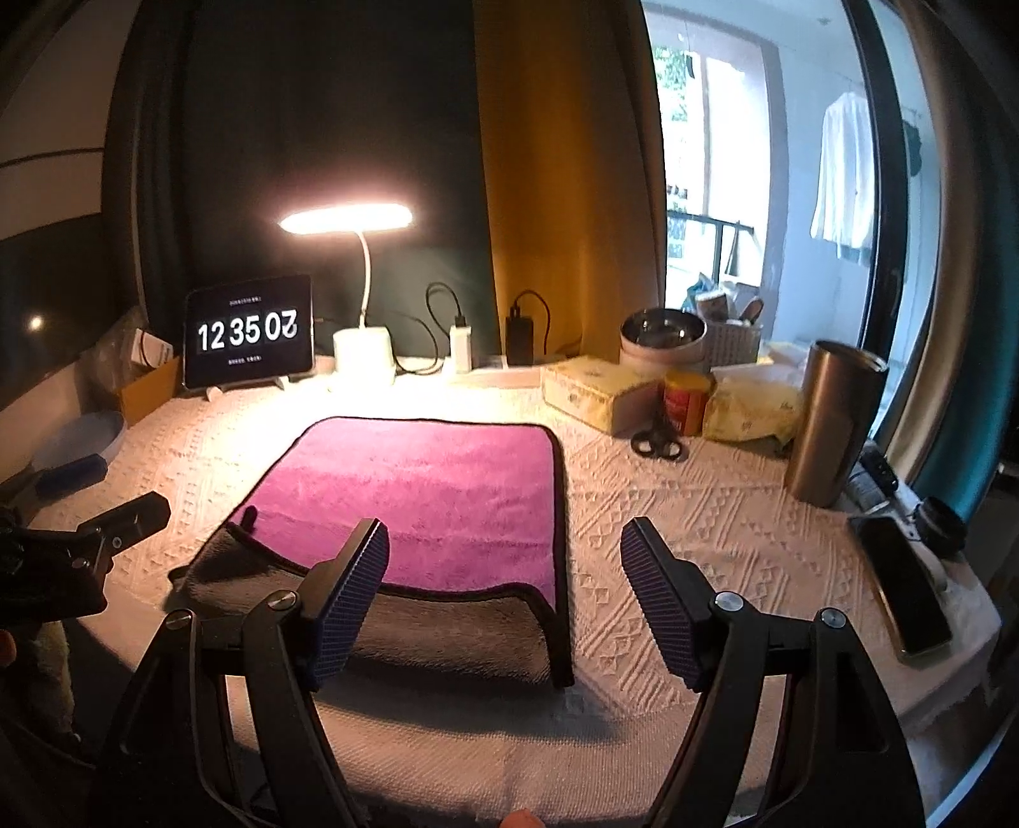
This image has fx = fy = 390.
Which way along the image's horizontal axis does the steel tumbler seen at (833, 435) need to go to meet the tissue box seen at (606, 395)? Reply with left or right. Answer: left
Which is it for the steel tumbler seen at (833, 435) to reach the tissue box seen at (606, 395): farther from the camera, or closer to it? Answer: farther
